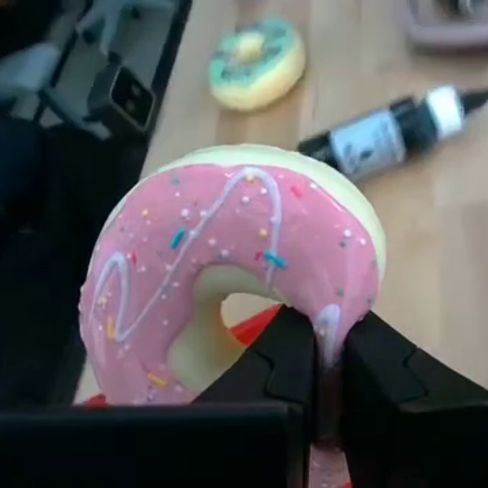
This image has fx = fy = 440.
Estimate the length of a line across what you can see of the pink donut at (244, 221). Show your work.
True size ≈ 7.2 cm
Opposite edges: (80, 303), (381, 230)
Size in the image = √((381 − 80)² + (303 − 230)²) = 310 px
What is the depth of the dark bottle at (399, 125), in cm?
25.1
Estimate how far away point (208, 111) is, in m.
0.376
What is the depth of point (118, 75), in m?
0.356
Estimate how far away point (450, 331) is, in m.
0.221
